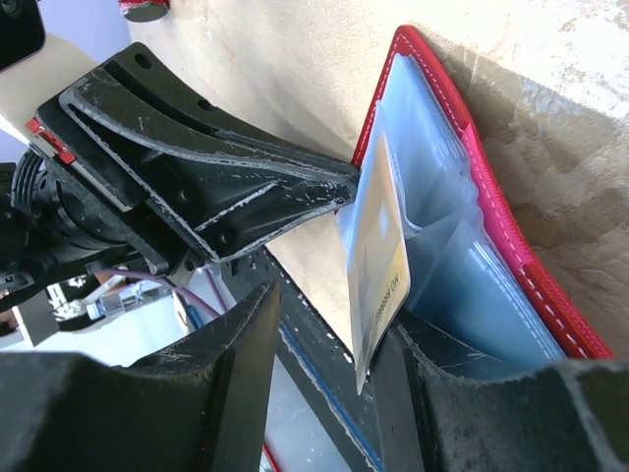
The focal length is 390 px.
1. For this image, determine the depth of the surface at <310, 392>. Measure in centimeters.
33.1
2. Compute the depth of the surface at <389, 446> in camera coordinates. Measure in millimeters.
93
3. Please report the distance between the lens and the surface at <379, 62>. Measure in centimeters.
15.3
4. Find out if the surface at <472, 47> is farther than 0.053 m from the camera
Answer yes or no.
yes
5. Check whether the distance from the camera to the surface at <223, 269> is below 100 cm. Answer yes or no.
yes
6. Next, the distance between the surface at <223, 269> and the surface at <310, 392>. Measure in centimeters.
18.2
